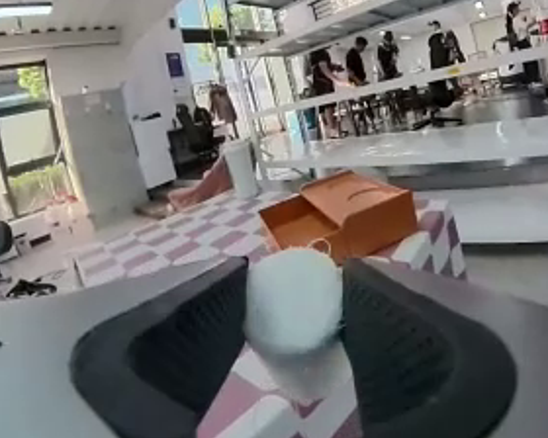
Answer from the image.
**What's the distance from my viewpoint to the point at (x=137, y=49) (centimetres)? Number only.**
427.3

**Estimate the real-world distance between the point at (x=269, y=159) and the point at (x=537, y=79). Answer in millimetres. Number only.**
4576

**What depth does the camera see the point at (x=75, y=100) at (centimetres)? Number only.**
347.1

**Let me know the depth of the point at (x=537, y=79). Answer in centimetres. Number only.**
325.5

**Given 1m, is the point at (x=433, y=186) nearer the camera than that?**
No

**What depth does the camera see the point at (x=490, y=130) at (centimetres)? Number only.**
140.4

